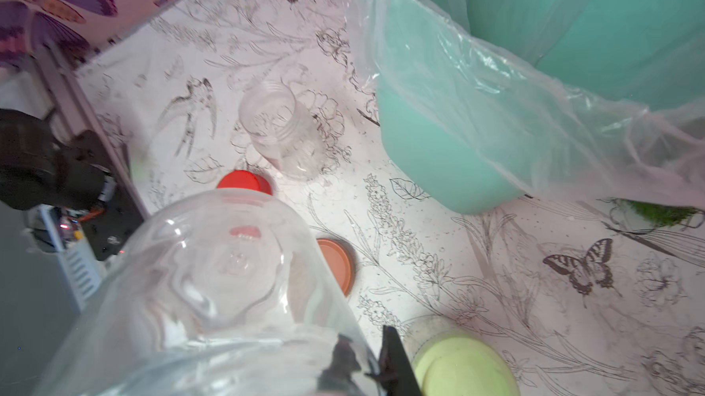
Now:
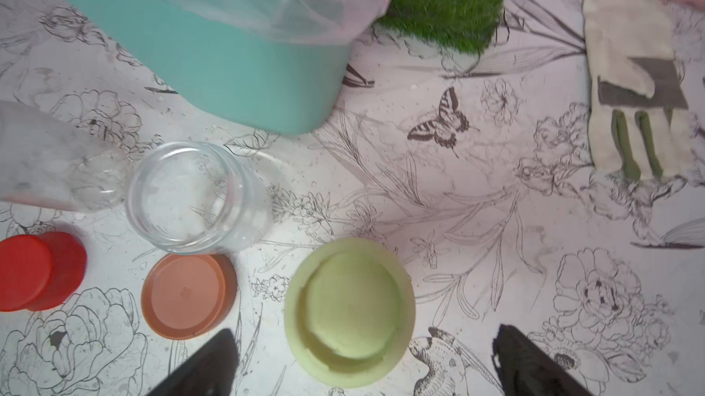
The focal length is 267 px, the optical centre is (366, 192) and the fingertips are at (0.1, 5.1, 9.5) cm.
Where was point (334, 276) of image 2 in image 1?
[461, 364]
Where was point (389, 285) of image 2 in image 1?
out of view
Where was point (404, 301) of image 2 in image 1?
out of view
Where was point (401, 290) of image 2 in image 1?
out of view
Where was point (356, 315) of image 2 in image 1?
out of view
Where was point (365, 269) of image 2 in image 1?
[489, 375]
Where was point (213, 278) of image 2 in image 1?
[343, 272]
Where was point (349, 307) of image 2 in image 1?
[460, 395]
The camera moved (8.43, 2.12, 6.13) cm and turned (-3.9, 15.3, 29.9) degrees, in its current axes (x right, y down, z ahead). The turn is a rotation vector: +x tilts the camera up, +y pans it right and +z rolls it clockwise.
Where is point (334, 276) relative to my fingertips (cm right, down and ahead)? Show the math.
Same point in image 1: (461, 364)
Lens distortion: small
Without the rotation = (461, 364) rotated by (3.9, -15.3, -29.9) degrees = (446, 282)
Parallax in x = 446 - 334 = 112 px
Pixels from centre = 446 - 366 = 80 px
Depth = (focal length * move right - pixels from centre * move ahead) / parallax = (267 * 8.43 - 80 * 6.13) / 112 = (2250.81 - 490.4) / 112 = 1760.41 / 112 = 15.7 cm
Right of the camera ≈ -1.9 cm
Down from the camera ≈ 4.6 cm
From the fingertips = (right, down, depth) - fingertips = (-1.9, 4.6, 15.7) - (0.1, 5.1, 9.5) = (-2.0, -0.5, 6.2) cm
Would closing now pinch that exact spot? no
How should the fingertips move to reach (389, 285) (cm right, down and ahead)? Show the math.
Same point in image 1: out of view, so can't triangulate
Estimated depth ≈ 16.5 cm
Right of the camera ≈ 1.5 cm
Down from the camera ≈ 5.4 cm
From the fingertips = (right, down, depth) - fingertips = (1.5, 5.4, 16.5) - (0.1, 5.1, 9.5) = (1.4, 0.3, 7.0) cm
Would closing now pinch that exact spot? no
